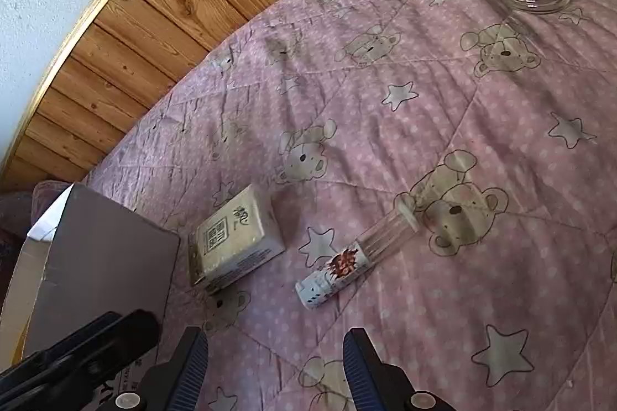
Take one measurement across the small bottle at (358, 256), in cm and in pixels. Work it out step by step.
True size ≈ 8.3 cm
Edges: (302, 302), (413, 212)
Size in the image = sqrt((413 - 302)^2 + (302 - 212)^2) = 143 px
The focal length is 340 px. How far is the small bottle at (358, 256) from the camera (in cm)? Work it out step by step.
Depth = focal length * true size / size in the image = 340 * 8.3 / 143 = 19.7 cm
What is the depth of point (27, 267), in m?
0.376
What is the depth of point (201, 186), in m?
0.339
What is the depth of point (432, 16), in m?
0.224
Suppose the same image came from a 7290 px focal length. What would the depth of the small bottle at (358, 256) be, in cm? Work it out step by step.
Depth = focal length * true size / size in the image = 7290 * 8.3 / 143 = 423.1 cm
